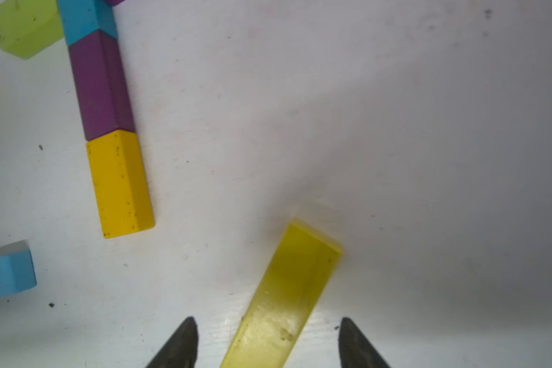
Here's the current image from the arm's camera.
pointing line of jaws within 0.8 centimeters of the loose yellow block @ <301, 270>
no

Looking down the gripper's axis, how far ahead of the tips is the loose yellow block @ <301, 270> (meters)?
0.03 meters

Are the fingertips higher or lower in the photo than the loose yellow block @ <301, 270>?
lower

